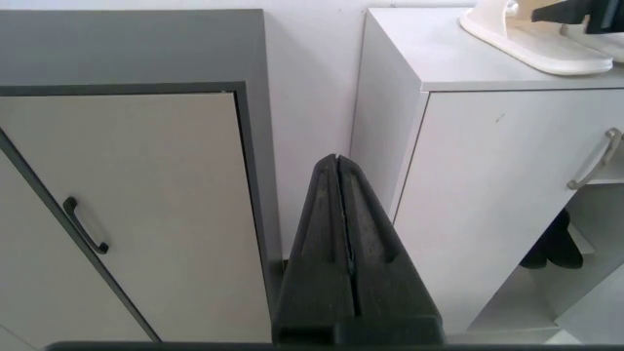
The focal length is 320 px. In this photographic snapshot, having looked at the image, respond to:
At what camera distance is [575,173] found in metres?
0.429

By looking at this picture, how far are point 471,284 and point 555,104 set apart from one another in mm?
414

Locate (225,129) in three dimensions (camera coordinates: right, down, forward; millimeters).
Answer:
(-89, -56, 350)

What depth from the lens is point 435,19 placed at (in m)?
0.491

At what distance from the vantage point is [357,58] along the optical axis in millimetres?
628

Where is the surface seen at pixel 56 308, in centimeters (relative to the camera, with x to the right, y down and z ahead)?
(-49.9, 25.4, 63.7)

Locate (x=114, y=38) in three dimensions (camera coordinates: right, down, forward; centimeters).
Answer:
(-24.6, -18.1, 40.7)

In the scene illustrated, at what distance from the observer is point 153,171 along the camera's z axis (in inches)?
15.32

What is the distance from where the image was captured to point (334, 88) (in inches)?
26.42

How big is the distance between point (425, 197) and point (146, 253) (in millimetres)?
432

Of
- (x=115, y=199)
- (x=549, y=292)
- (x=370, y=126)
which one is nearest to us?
(x=115, y=199)

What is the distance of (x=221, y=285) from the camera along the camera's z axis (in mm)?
578

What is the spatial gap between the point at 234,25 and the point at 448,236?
45.5cm

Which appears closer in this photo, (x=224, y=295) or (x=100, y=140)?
(x=100, y=140)

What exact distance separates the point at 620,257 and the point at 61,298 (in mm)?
1141

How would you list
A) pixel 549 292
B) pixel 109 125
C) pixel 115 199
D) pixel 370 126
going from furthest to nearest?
pixel 549 292, pixel 370 126, pixel 115 199, pixel 109 125

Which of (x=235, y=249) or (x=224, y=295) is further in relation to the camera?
(x=224, y=295)

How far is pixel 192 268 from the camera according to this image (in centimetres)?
53.8

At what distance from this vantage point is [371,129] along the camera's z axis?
558mm

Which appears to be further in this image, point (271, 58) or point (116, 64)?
point (271, 58)

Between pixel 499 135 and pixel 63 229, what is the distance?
0.598 metres

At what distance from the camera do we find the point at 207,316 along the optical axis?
2.189 ft

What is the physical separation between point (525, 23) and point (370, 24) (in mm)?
224
